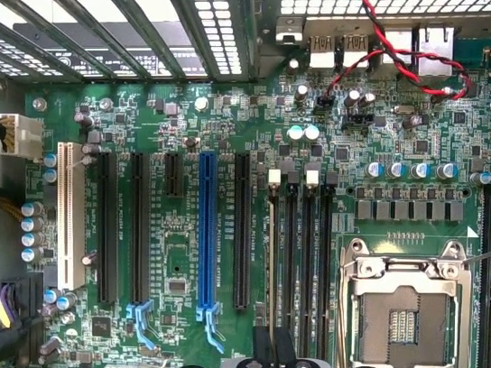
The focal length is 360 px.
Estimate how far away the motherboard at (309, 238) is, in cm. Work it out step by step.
Physical size ~ 27.4 cm
Endpoints: (28, 247), (482, 234)
Size in pixels = sqrt((482 - 28)**2 + (247 - 234)**2) = 454 px
Distance from the camera = focal length * physical size / size in pixels = 360 * 27.4 / 454 = 21.7 cm
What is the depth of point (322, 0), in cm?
16.0
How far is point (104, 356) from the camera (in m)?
0.222
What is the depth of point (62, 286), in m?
0.206
